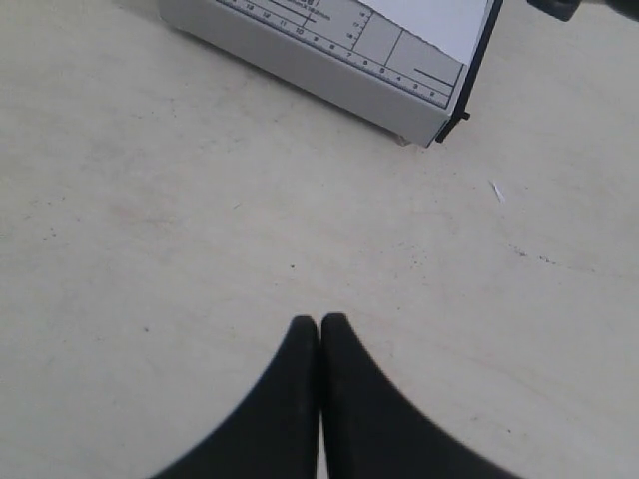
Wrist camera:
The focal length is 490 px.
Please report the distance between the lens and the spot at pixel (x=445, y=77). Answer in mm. 282 mm.
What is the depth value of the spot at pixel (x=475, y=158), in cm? 31.1 cm.
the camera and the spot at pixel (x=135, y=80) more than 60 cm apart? No.
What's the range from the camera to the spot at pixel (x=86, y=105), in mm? 274 mm.
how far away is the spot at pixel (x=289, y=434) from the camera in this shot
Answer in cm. 7.0 cm.
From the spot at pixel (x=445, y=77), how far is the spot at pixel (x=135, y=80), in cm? 17.9 cm.
